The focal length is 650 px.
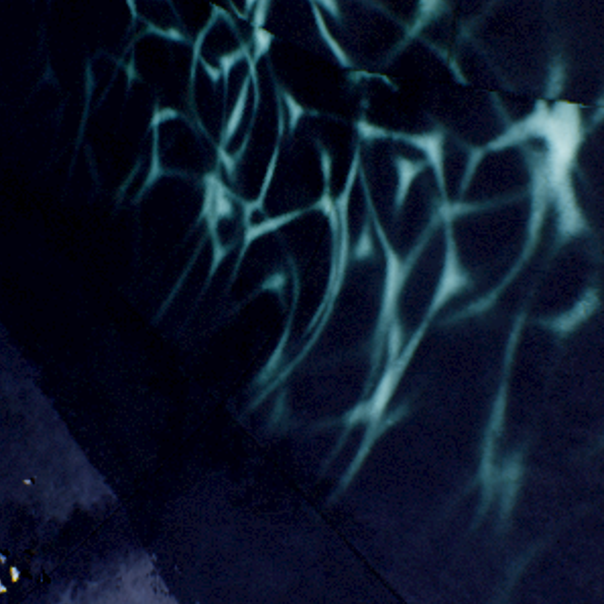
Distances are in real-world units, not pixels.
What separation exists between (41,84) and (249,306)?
117 inches

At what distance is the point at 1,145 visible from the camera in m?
5.68

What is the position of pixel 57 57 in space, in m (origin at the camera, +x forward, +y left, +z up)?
(5.35, 2.11, 2.10)

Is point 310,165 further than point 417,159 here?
Yes

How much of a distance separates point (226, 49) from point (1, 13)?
9.31 feet

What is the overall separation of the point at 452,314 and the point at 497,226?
499 millimetres

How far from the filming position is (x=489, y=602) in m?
2.92

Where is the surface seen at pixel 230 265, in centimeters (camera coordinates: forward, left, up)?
(452, 52, 25)

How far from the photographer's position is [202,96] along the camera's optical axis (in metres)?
4.46

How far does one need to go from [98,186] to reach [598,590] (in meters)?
4.35

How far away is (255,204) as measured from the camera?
171 inches

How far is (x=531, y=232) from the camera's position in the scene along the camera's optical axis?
9.46 ft

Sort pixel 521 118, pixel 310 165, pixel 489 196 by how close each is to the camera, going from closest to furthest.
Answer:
1. pixel 521 118
2. pixel 489 196
3. pixel 310 165

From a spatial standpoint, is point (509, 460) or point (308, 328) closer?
point (509, 460)

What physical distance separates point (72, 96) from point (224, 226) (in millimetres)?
2050

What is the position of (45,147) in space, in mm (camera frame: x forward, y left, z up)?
(5527, 2302, 1381)

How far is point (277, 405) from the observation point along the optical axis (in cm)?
409

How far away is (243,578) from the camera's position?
361 centimetres

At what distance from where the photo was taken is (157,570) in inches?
152

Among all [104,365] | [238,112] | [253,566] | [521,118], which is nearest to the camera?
[521,118]

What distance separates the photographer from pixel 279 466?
3.89 meters

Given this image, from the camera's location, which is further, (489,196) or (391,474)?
(391,474)

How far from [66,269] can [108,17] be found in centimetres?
201
